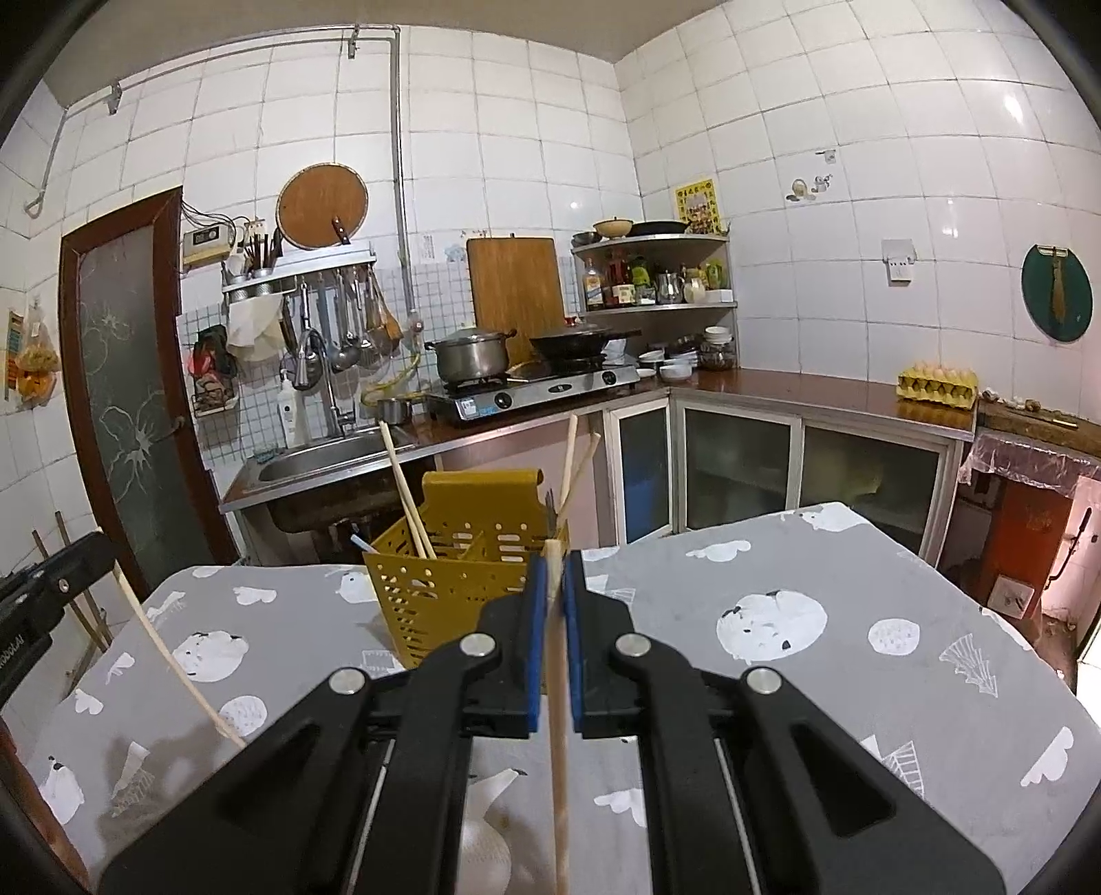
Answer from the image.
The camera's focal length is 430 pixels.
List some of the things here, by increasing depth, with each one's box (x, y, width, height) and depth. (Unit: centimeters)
yellow plastic basket: [364, 470, 186, 198]; 36.0 cm
stainless steel sink: [257, 428, 157, 55]; 116.5 cm
round wooden cutting board: [277, 163, 91, 86]; 120.8 cm
stainless steel pot: [425, 327, 92, 56]; 132.1 cm
silver gas stove: [425, 361, 216, 61]; 133.8 cm
metal ladle: [330, 271, 31, 102]; 134.8 cm
stainless steel pot: [374, 397, 38, 28]; 146.1 cm
black wok: [530, 323, 111, 39]; 149.8 cm
glass jar: [682, 268, 25, 36]; 172.8 cm
rectangular wooden cutting board: [467, 237, 97, 128]; 173.9 cm
glass jar: [698, 341, 38, 30]; 183.3 cm

